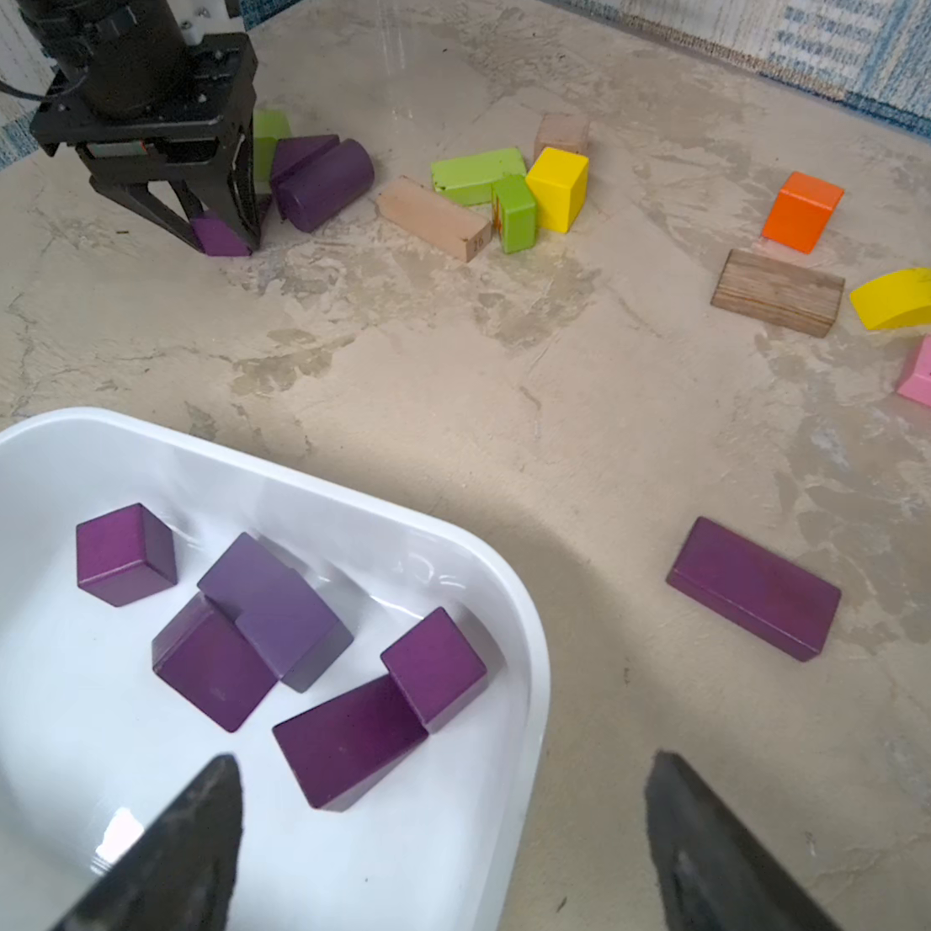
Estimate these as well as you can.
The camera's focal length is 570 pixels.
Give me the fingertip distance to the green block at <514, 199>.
About 314 millimetres
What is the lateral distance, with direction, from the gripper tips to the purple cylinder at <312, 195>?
Left by 87 millimetres
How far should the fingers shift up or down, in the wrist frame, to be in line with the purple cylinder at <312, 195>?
Up by 75 millimetres
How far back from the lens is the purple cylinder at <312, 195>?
About 355 millimetres
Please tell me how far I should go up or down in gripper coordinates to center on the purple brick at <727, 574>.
Down by 51 millimetres
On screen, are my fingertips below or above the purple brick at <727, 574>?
Below
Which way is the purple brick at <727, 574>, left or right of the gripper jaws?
Right
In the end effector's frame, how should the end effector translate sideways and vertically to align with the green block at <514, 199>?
Right by 37 millimetres and up by 74 millimetres
